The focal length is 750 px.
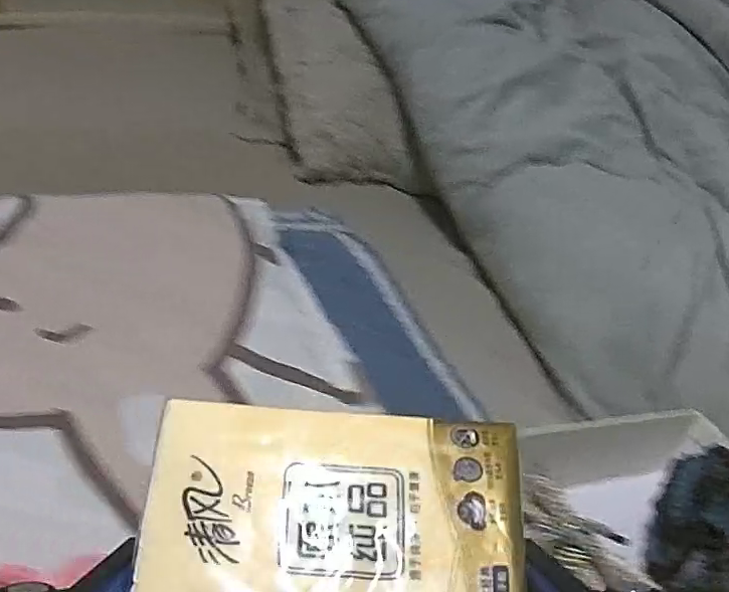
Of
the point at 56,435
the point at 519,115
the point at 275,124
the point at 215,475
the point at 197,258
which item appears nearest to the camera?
the point at 215,475

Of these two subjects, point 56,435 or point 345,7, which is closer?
point 56,435

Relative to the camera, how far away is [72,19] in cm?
99.5

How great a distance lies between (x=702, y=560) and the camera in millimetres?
358

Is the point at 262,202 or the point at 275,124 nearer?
the point at 262,202

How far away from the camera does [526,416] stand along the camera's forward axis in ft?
1.726

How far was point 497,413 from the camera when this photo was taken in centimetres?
51.8

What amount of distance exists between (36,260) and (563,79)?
522 mm

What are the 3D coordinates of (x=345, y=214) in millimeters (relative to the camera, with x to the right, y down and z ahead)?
(-18, -80, 736)

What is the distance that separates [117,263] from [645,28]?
2.060ft

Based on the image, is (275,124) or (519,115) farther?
(275,124)

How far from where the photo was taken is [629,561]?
0.395 meters

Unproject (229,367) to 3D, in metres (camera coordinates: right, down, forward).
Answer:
(-0.083, 0.044, 0.456)

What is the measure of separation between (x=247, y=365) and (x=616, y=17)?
621 mm

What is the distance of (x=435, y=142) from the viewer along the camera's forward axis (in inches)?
28.07

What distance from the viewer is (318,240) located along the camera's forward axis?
2.033 feet

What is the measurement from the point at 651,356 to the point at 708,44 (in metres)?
0.478

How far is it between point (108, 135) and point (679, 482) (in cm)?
63.5

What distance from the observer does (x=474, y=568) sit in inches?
4.82

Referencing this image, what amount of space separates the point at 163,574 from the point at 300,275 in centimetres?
44.3

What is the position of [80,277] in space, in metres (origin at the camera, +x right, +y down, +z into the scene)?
(-0.197, -0.015, 0.500)

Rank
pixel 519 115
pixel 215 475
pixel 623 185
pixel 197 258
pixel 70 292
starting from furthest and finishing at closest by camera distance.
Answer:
pixel 519 115, pixel 623 185, pixel 197 258, pixel 70 292, pixel 215 475

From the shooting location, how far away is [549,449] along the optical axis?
1.358 feet
